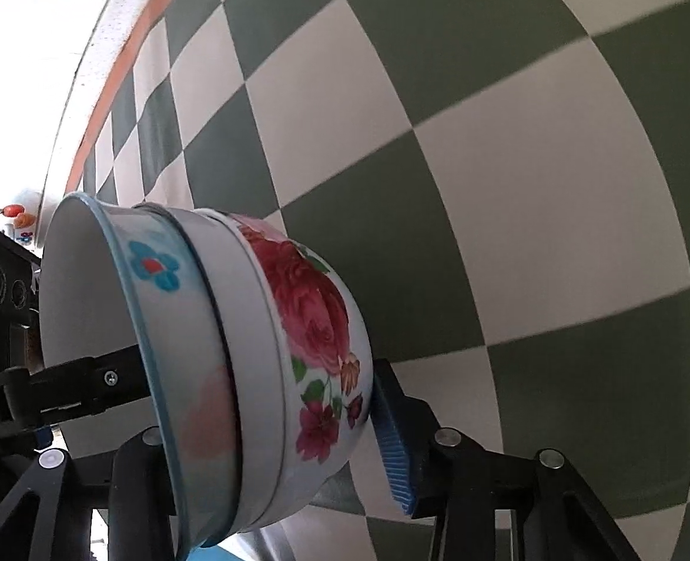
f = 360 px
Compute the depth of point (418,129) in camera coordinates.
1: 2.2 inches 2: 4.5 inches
2

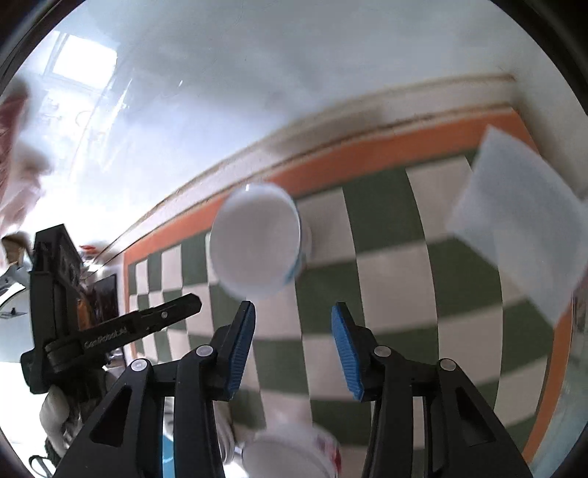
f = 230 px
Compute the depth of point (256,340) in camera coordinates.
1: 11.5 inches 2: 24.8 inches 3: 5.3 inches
1

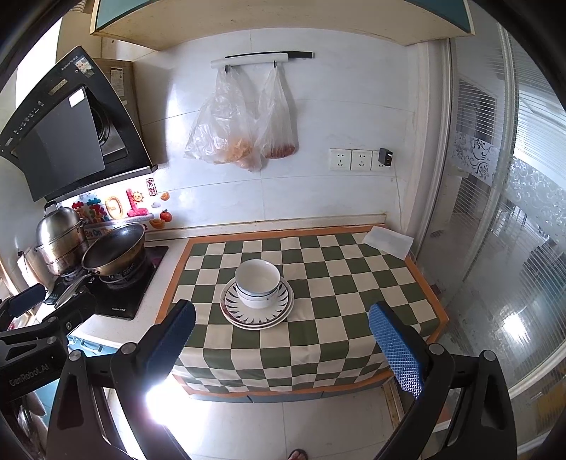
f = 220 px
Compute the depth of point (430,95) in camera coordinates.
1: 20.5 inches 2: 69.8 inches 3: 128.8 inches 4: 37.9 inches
1

